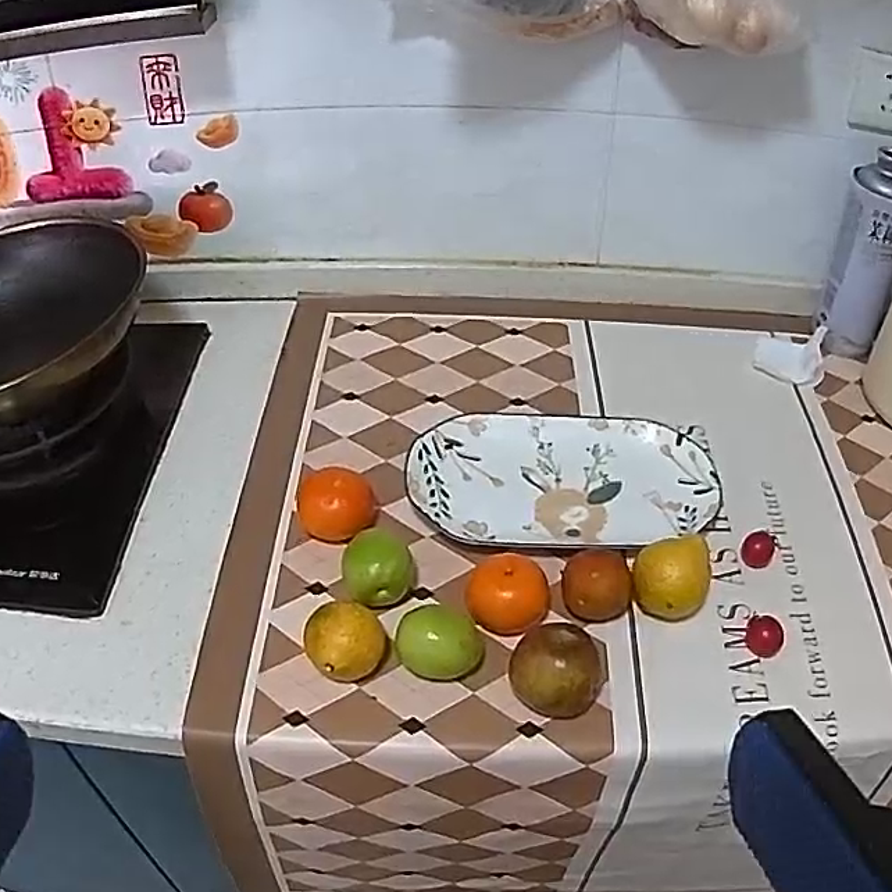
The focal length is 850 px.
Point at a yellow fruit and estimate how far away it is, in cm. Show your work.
Location: (341, 634)
Edges: (315, 610), (375, 670)
Size in the image = √((375 − 315)² + (670 − 610)²) = 85 px
Real size ≈ 6.1 cm
Depth = focal length × real size / size in the image = 850 × 6.1 / 85 = 61.0 cm
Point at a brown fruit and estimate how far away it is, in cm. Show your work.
Location: (557, 671)
Edges: (536, 710), (578, 627)
Size in the image = √((578 − 536)² + (710 − 627)²) = 93 px
Real size ≈ 6.5 cm
Depth = focal length × real size / size in the image = 850 × 6.5 / 93 = 59.4 cm
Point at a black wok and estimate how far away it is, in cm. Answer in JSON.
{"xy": [17, 314], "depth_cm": 84.1}
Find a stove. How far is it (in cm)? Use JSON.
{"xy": [24, 520], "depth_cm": 73.6}
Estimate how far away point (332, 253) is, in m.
0.956
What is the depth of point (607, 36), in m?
0.744
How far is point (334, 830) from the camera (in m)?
0.645
